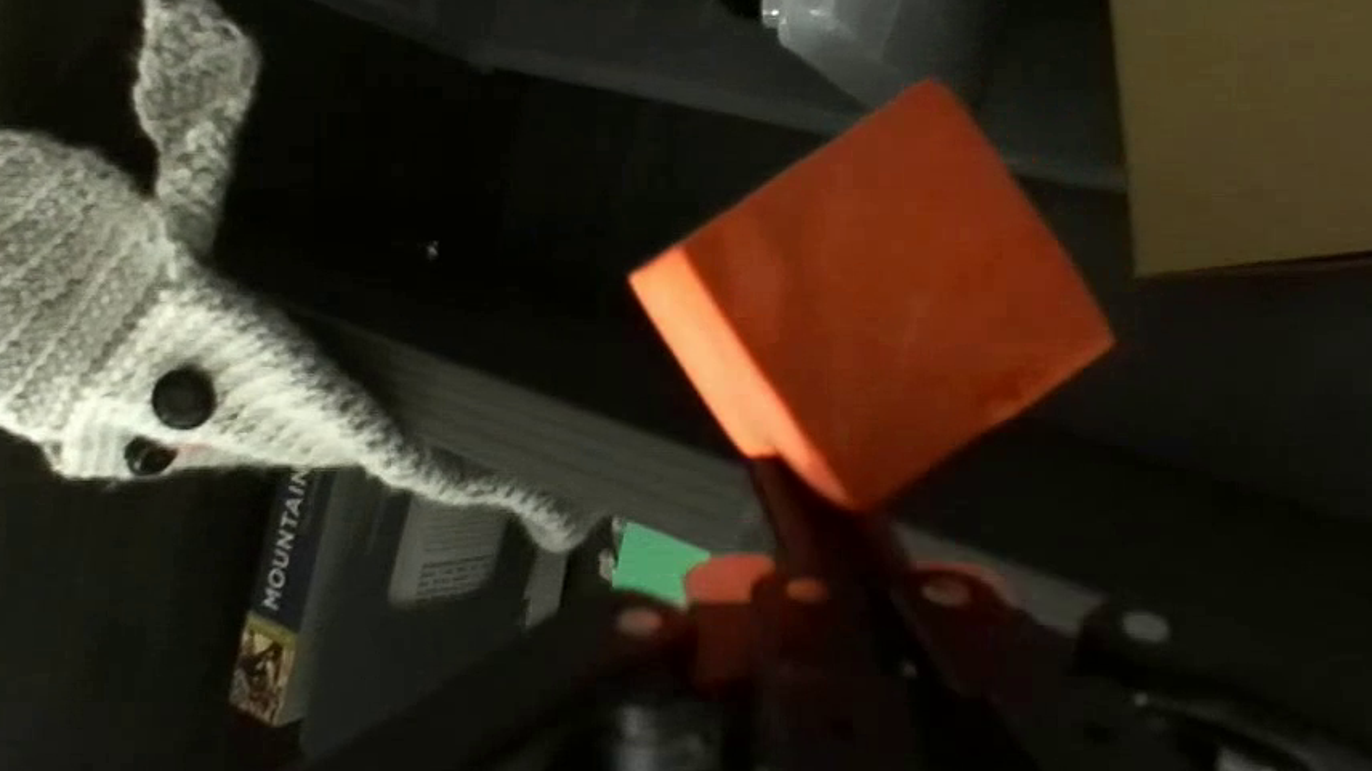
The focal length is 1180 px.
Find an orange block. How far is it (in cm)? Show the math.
Pixel: (871, 308)
Edges: (715, 416), (1031, 205)
Apparent size = sqrt((1031 - 715)^2 + (416 - 205)^2) = 380 px
True size: about 5.1 cm
Distance = focal length * true size / apparent size = 1180 * 5.1 / 380 = 15.8 cm
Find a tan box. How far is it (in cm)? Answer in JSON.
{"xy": [1319, 80], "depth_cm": 33.9}
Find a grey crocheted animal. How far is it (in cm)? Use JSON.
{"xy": [116, 356], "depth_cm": 33.0}
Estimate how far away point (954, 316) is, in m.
0.150
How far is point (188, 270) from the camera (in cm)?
31.3
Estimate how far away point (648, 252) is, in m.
0.693
